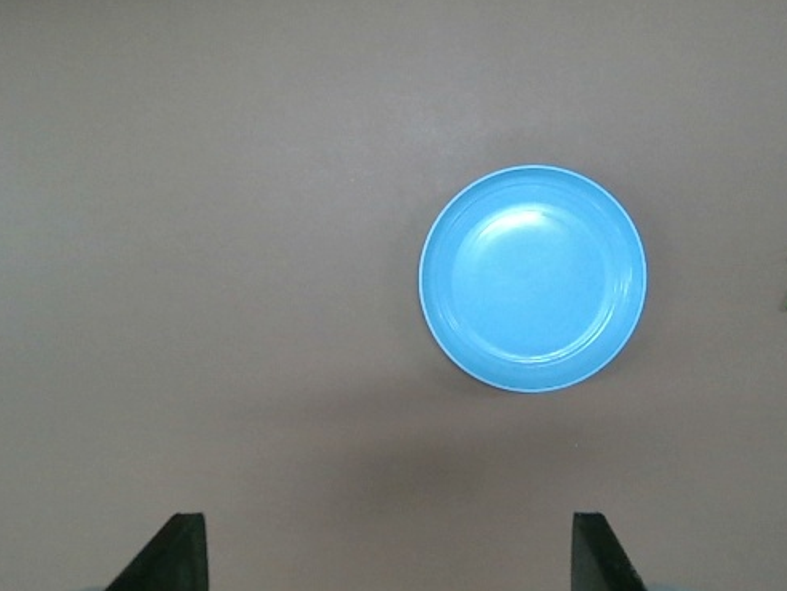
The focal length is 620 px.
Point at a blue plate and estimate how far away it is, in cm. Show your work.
Pixel: (533, 260)
Endpoints: (419, 278), (645, 278)
Apparent size = 645 - 419 = 226 px
Real size ≈ 19.6 cm
Depth = focal length * real size / apparent size = 620 * 19.6 / 226 = 53.8 cm
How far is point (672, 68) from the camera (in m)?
0.545
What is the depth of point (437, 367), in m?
0.569
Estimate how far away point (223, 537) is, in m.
0.585
